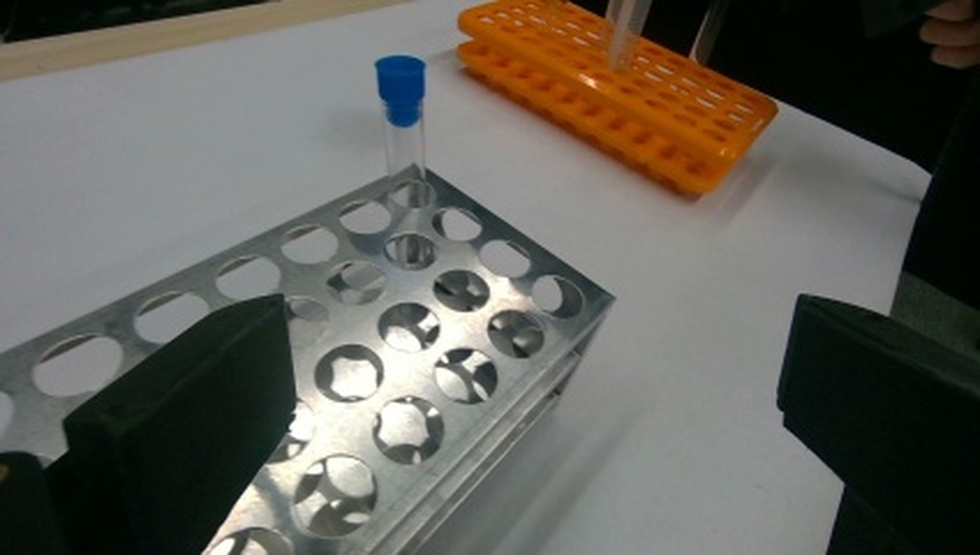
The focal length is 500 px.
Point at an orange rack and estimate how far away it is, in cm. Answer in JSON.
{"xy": [676, 119], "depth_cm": 34.1}
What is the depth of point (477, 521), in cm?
18.9
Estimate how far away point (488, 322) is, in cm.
15.9
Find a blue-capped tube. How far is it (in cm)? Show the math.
Position in the image: (398, 68)
Opposite edges: (399, 56), (399, 179)
Apparent size = 179 - 56 = 123 px
Physical size ~ 4.3 cm
Distance = focal length * physical size / apparent size = 500 * 4.3 / 123 = 17.5 cm
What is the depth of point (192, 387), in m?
0.061
